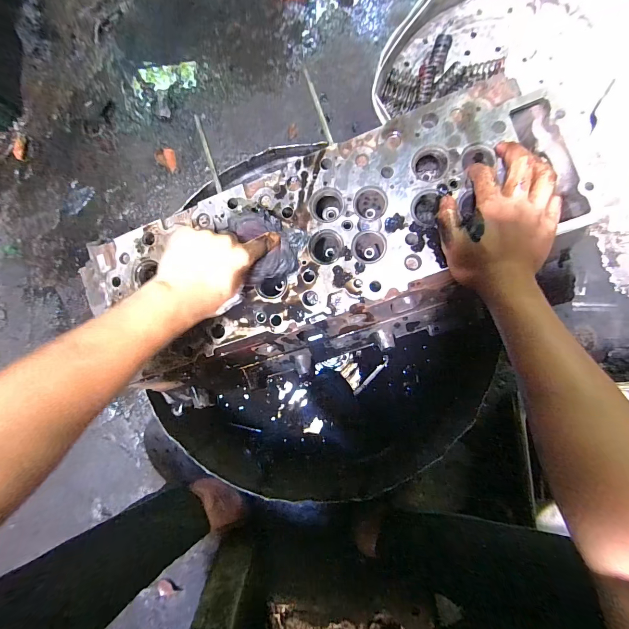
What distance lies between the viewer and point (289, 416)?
672 mm

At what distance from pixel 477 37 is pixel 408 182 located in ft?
1.766

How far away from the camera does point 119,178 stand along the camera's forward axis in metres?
0.775

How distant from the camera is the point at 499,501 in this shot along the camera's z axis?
24.32 inches

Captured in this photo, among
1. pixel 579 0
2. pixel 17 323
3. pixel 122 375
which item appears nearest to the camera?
pixel 122 375

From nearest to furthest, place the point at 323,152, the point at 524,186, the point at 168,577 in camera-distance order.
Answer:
the point at 524,186, the point at 323,152, the point at 168,577

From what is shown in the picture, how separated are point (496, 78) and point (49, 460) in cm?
55.1

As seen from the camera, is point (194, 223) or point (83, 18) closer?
point (194, 223)

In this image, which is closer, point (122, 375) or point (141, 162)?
point (122, 375)

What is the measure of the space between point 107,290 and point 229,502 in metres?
0.466

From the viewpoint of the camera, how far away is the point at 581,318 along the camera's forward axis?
0.614 metres

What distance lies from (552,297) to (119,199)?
0.879 metres

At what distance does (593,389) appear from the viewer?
258 millimetres

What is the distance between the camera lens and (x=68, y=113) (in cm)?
80.0

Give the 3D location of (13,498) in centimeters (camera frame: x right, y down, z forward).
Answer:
(-19.1, 11.7, 20.5)

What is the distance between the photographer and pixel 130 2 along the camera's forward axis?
787mm

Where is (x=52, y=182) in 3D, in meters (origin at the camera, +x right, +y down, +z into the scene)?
(-0.653, -0.328, 0.806)

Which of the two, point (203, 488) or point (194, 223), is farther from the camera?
point (203, 488)

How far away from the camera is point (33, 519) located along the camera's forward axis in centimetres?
79.7

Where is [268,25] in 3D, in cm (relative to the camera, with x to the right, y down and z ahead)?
(-10.6, -65.8, 73.6)

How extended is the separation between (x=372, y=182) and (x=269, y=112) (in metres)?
0.484

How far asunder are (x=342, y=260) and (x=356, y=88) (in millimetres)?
529

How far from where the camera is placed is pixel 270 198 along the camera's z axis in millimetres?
403
